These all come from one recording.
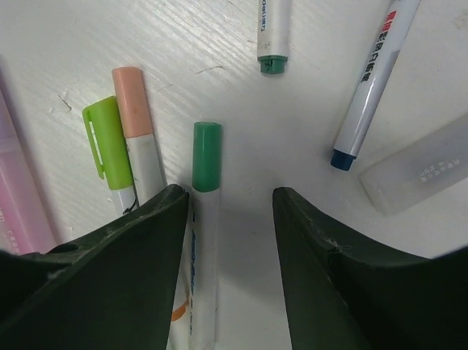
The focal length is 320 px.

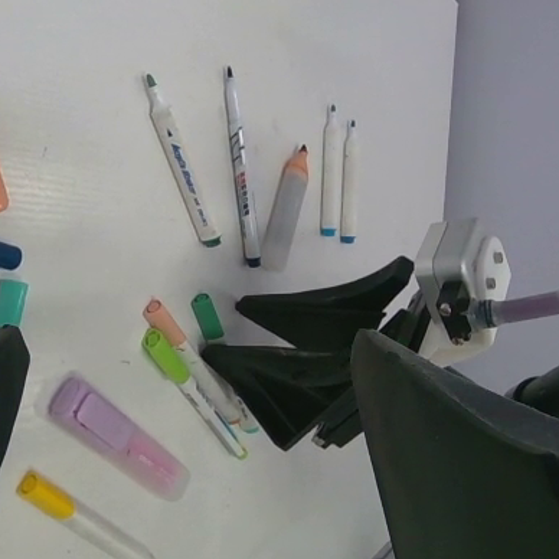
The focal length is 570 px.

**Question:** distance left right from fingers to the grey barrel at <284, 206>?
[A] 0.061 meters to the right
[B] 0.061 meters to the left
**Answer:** [A] 0.061 meters to the right

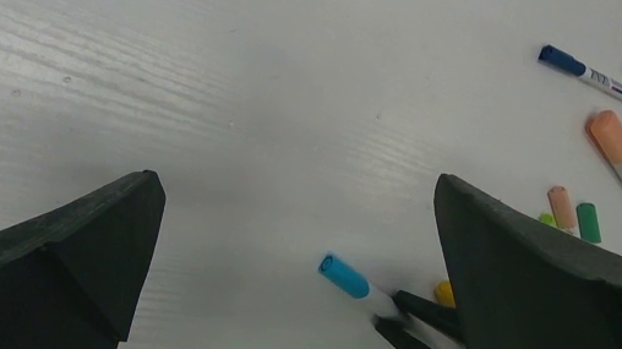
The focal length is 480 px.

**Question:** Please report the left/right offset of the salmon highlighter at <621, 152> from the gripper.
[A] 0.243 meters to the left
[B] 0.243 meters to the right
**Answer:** [B] 0.243 meters to the right

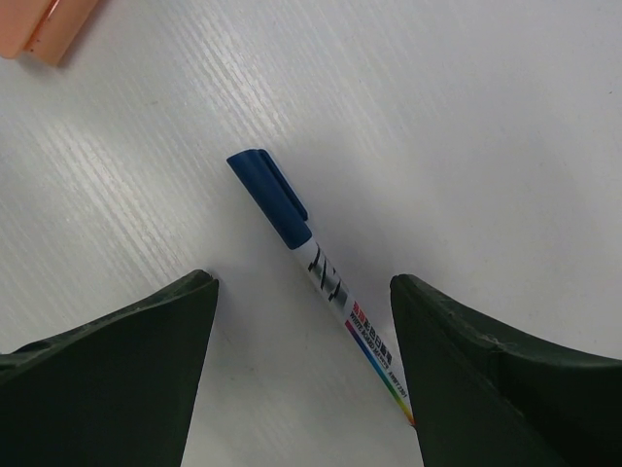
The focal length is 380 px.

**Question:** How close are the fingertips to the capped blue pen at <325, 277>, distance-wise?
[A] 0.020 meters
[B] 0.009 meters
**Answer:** [B] 0.009 meters

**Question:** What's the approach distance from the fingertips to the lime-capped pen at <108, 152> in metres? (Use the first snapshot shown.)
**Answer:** 0.009 meters

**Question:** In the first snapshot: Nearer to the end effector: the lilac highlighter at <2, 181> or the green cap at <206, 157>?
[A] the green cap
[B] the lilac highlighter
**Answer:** [A] the green cap

